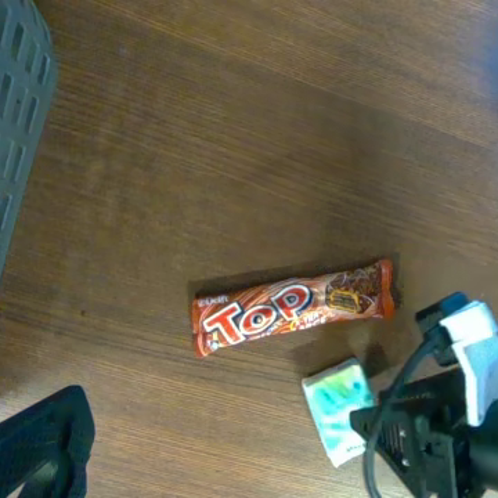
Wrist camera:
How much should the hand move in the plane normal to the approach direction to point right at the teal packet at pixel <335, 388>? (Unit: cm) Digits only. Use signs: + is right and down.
+1.6, +20.5

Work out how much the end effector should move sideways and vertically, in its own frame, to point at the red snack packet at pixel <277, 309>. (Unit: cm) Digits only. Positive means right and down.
-3.4, +14.0

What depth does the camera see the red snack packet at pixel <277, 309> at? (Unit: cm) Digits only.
38.2

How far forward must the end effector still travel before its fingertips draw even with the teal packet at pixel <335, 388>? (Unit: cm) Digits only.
22.6

